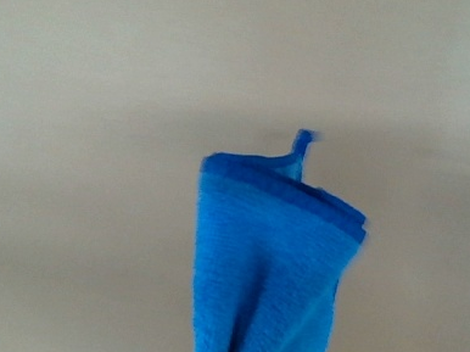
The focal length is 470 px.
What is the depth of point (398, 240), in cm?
35.6
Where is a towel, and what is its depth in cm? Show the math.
Pixel: (278, 240)
Opposite edges: (194, 291), (334, 301)
Apparent size = sqrt((334 - 194)^2 + (301 - 291)^2) = 140 px
Real size ≈ 4.4 cm
Distance from the camera = focal length * real size / apparent size = 470 * 4.4 / 140 = 14.8 cm
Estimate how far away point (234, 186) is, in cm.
14.5
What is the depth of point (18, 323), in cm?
55.8
